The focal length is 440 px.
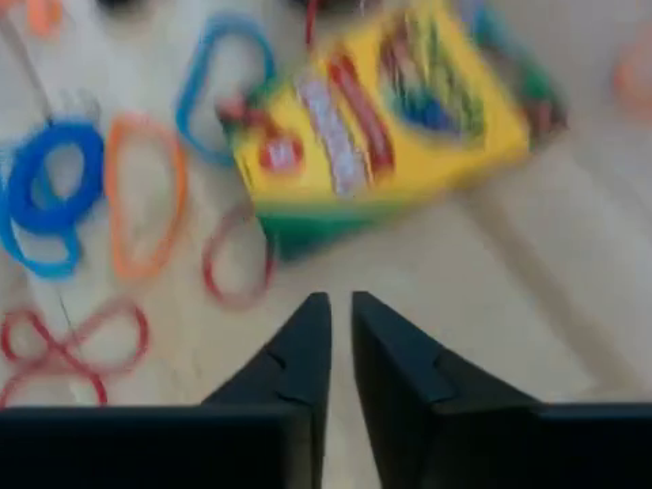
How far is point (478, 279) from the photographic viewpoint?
6.27 inches

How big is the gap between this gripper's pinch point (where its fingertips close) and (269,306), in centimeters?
7.0

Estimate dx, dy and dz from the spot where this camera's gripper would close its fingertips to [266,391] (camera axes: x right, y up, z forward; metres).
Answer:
(-0.014, -0.002, -0.049)

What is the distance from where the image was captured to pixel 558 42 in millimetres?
167

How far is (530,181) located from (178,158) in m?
0.143

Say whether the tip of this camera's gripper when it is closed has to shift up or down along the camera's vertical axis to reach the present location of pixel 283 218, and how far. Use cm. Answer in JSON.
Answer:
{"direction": "up", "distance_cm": 2.7}

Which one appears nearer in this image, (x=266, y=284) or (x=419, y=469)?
(x=419, y=469)

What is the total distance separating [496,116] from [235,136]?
9.4cm

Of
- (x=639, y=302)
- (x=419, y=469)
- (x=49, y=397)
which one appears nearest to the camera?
(x=419, y=469)

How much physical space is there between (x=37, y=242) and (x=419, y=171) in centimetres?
17.6

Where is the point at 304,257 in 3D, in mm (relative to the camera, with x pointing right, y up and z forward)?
(-8, -5, 173)

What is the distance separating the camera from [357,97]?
16.1cm

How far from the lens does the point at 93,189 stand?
0.195m

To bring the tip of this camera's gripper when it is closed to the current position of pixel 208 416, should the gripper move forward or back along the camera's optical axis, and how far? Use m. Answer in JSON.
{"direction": "back", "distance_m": 0.076}

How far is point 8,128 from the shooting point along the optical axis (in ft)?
0.717

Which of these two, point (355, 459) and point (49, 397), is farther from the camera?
point (49, 397)

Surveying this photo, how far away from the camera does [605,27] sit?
0.541 ft

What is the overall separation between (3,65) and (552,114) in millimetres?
268

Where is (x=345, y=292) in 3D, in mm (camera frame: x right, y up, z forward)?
(7, -18, 168)

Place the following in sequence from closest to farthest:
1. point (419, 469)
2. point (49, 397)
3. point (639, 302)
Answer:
1. point (419, 469)
2. point (639, 302)
3. point (49, 397)

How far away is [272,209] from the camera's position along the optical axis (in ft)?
0.526

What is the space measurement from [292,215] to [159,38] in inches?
4.78

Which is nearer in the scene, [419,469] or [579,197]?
[419,469]

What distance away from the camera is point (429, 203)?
0.167m

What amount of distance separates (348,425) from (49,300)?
0.471ft

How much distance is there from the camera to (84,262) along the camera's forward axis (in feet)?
0.636

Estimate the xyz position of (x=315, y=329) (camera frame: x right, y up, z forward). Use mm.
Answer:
(-2, -16, 83)
